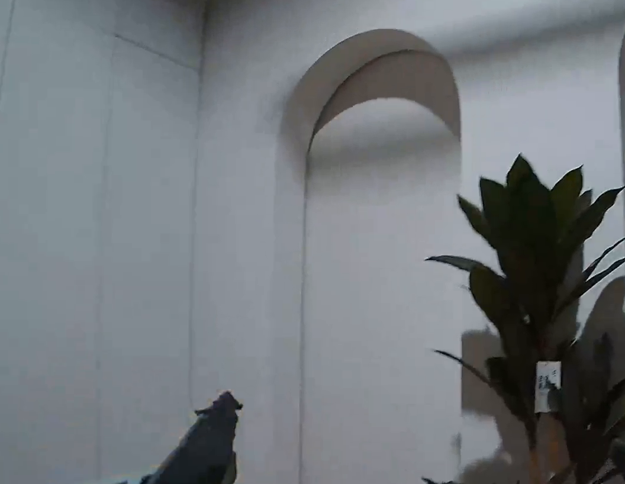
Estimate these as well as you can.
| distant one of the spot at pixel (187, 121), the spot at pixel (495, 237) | the spot at pixel (187, 121) |
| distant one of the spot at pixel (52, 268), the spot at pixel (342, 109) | the spot at pixel (342, 109) |
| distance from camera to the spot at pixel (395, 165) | 218 centimetres |
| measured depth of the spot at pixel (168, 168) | 250 centimetres |
